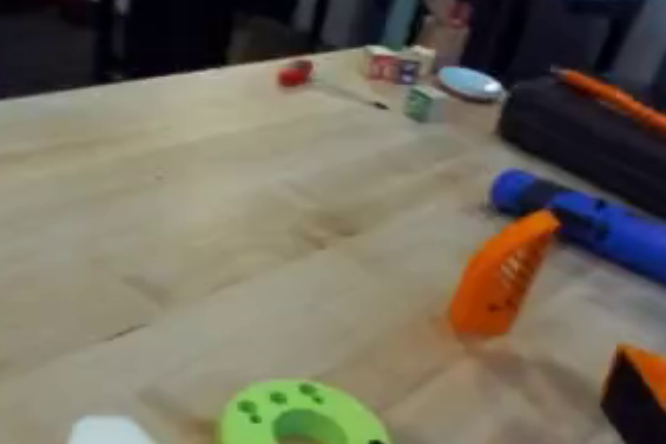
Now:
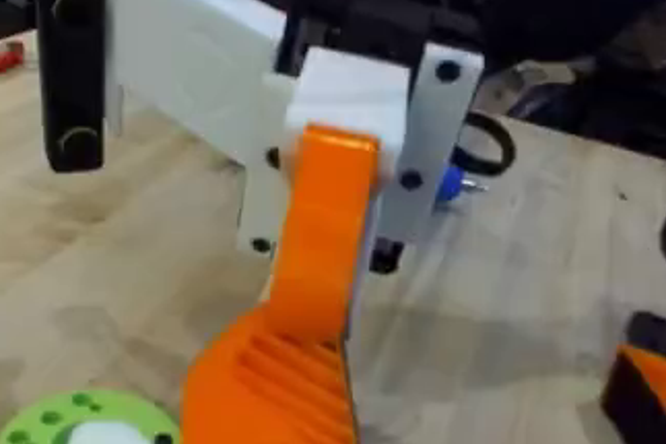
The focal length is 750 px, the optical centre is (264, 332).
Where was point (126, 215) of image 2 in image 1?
[376, 235]
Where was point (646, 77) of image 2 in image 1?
out of view
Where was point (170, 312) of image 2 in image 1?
[400, 334]
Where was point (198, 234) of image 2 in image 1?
[441, 268]
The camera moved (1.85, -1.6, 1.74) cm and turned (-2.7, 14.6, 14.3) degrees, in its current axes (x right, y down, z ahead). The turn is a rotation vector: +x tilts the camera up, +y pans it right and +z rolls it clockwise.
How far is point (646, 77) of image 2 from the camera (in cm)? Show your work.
Same point in image 1: out of view, so can't triangulate
Estimated depth ≈ 174.9 cm
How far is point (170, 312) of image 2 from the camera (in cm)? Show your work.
Same point in image 1: (400, 334)
Lens distortion: small
With the camera's turn undone = (400, 334) rotated by (2.7, -14.6, -14.3) degrees = (201, 289)
Shift in x = 201 - 170 = 31 px
Pixels from centre = 201 - 264 = -63 px
Depth = (focal length * move right - pixels from centre * move ahead) / shift = (750 * 1.85 - (-63) * 1.74) / 31 = (1387.5 - (-109.62)) / 31 = 1497.12 / 31 = 48.3 cm
